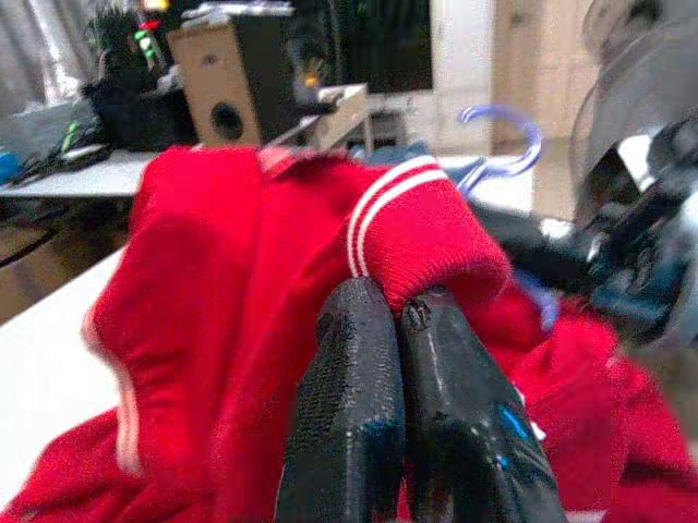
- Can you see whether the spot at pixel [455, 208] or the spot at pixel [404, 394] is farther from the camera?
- the spot at pixel [455, 208]
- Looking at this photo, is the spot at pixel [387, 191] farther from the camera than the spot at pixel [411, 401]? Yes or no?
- yes
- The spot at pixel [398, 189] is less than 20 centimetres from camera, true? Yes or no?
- yes
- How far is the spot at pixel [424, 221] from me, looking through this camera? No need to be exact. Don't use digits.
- nine centimetres
